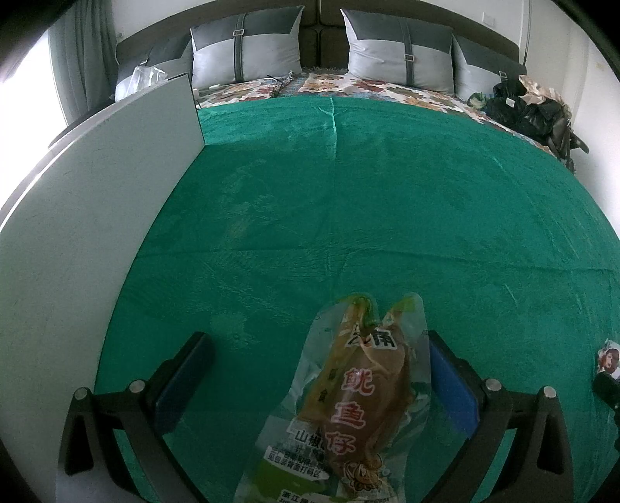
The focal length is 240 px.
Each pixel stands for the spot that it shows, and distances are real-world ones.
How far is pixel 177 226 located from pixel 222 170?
77mm

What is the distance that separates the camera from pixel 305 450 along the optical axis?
0.207 ft

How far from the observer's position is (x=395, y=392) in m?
0.071

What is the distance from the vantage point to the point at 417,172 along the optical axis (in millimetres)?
197

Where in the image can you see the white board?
[97,232]

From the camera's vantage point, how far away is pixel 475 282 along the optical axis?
0.127 m

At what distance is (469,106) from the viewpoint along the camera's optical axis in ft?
2.393

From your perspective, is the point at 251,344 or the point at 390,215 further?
the point at 390,215

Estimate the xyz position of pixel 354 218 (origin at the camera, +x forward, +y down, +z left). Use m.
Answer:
(0.159, -0.032, -0.029)

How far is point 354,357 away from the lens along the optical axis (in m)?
0.081

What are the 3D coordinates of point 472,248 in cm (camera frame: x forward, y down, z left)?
(14.3, -1.2, -11.6)

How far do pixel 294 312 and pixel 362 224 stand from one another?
7.5cm

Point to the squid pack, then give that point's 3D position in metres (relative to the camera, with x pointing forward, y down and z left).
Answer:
(349, 406), at (0.068, 0.047, -0.012)

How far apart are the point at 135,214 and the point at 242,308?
114 mm

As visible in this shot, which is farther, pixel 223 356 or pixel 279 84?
pixel 279 84

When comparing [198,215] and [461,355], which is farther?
[198,215]

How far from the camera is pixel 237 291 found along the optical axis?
0.126m

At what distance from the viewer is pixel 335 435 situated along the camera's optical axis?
6.4 centimetres

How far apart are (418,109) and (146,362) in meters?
0.505

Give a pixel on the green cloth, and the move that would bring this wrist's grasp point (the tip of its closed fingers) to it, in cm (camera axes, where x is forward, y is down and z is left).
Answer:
(349, 194), offset (4.4, -8.9, -2.9)
